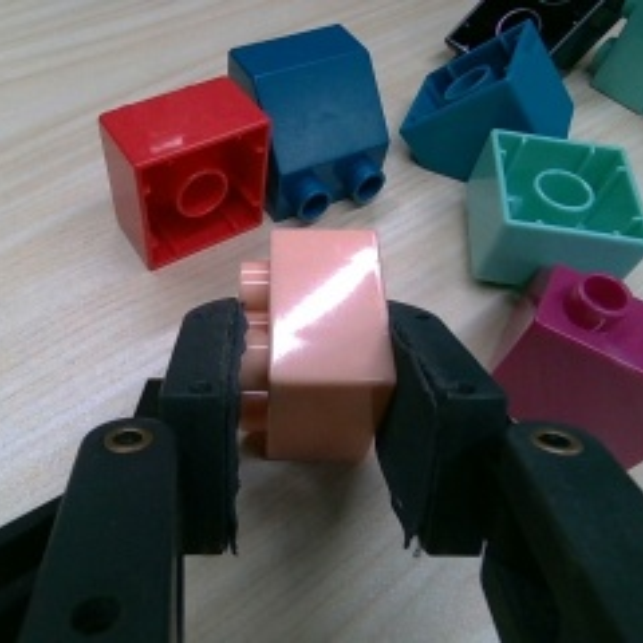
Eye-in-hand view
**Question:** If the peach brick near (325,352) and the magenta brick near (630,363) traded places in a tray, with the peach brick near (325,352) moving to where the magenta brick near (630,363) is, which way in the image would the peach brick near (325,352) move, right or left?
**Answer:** Right.

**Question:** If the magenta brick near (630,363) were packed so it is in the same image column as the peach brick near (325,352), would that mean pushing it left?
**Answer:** Yes.

